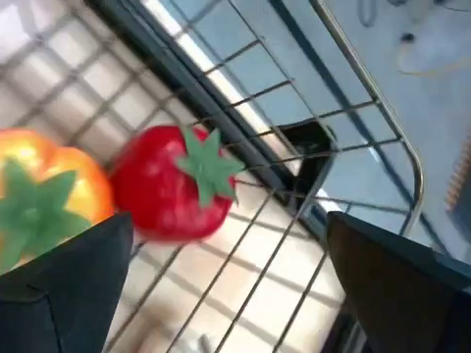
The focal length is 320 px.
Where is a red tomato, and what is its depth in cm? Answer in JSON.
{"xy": [175, 186], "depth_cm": 16.5}
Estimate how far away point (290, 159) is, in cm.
25.8
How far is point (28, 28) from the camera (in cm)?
18.4
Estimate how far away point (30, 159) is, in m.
0.13
